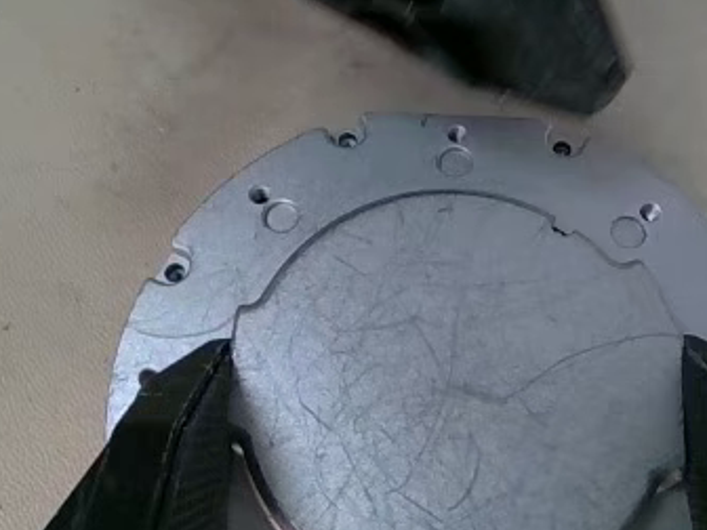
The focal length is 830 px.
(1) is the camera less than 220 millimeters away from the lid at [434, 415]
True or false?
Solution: True.
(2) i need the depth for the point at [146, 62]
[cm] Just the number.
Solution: 17.0
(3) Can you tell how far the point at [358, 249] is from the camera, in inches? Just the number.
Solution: 4.3
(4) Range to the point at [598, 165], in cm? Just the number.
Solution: 11.3
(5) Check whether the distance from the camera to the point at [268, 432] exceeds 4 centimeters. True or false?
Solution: True.
